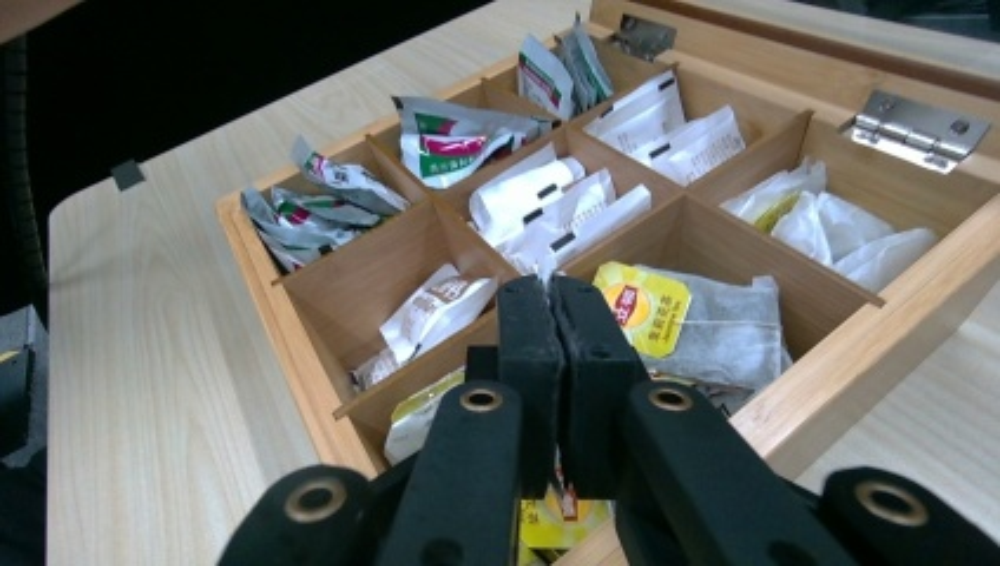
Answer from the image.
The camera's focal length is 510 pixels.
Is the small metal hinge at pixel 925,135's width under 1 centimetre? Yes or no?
No.
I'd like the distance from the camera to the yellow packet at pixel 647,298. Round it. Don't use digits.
Seventeen centimetres.
